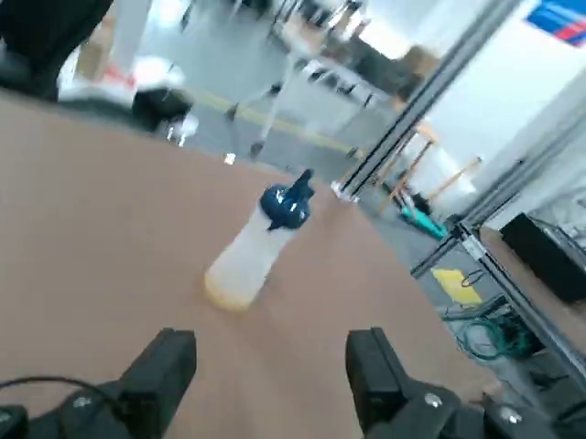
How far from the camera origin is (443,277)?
2.752m

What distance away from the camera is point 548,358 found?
2.517 m

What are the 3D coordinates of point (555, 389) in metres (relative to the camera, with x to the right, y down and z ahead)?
(1.641, 1.051, 2.223)

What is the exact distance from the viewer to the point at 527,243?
1.327 meters

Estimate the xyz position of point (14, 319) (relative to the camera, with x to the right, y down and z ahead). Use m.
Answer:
(-0.241, 0.083, 0.301)

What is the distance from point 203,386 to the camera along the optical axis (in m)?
0.347

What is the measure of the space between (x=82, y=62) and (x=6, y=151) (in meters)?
1.698

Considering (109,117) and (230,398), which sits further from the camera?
(109,117)

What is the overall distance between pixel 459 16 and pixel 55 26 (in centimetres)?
470.1

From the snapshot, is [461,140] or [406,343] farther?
[461,140]

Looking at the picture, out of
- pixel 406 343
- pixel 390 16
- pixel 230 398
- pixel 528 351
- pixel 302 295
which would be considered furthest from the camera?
pixel 390 16

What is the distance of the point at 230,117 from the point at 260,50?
2548mm

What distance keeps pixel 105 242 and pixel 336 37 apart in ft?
7.752

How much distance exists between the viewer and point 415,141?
11.571ft

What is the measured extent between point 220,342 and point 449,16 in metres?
5.122

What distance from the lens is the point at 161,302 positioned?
0.389 m

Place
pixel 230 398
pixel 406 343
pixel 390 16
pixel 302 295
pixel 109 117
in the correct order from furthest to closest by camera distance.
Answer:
pixel 390 16, pixel 109 117, pixel 406 343, pixel 302 295, pixel 230 398

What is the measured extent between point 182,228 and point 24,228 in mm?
177

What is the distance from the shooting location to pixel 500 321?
2300mm

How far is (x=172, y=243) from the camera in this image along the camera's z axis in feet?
1.505

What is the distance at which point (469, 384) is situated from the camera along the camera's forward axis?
1.916ft

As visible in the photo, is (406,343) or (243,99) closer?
(406,343)

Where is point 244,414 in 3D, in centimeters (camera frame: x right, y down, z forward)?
(-5.1, 19.0, 34.8)
